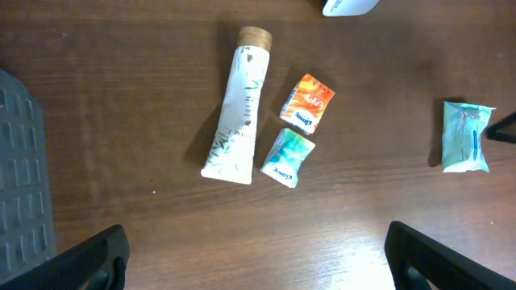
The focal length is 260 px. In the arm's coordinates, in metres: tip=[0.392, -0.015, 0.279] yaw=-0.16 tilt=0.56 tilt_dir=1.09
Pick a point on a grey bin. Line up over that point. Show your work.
Grey bin: at (19, 185)
Going straight down, the gripper lands at: (218, 183)
Offset right in the image ≈ -0.200 m
Offset up in the image ≈ 0.003 m
Image right, in the arm's axes = (cos(yaw), sin(yaw)) = (cos(-0.16), sin(-0.16)) = (0.987, -0.159)
Image up, in the arm's axes = (-sin(yaw), cos(yaw)) = (0.159, 0.987)
Move = offset right · image right + offset up · image up = -0.200 · (0.987, -0.159) + 0.003 · (0.159, 0.987) = (-0.197, 0.035) m
Goal = tip + move = (0.392, -0.015) + (-0.197, 0.035) = (0.195, 0.020) m
Length of the move = √((-0.197)² + 0.035²) = 0.200 m
Lined up to begin with (within 0.02 m)? 0.200 ≥ 0.02, so no
